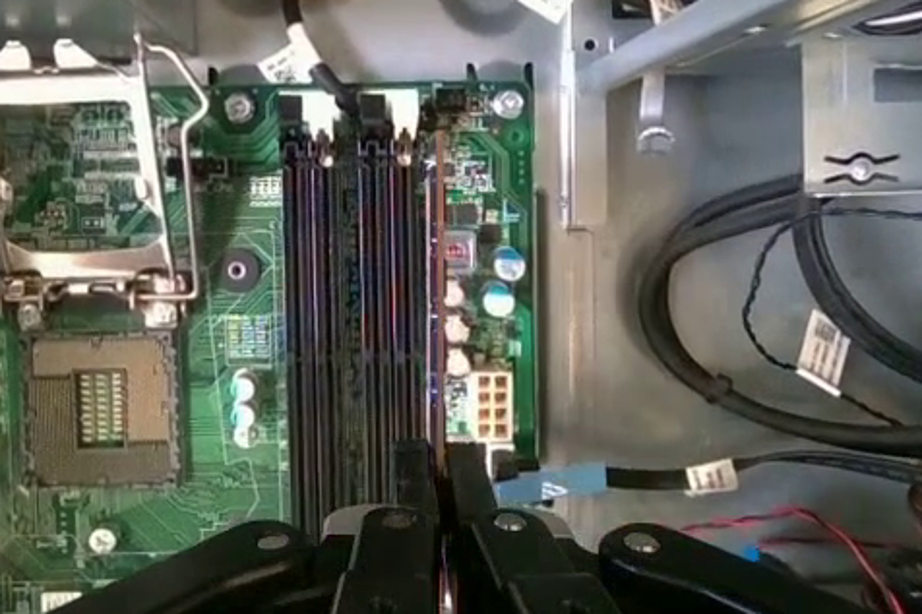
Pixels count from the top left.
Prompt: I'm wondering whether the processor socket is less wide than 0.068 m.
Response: yep

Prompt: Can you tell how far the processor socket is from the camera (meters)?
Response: 0.207

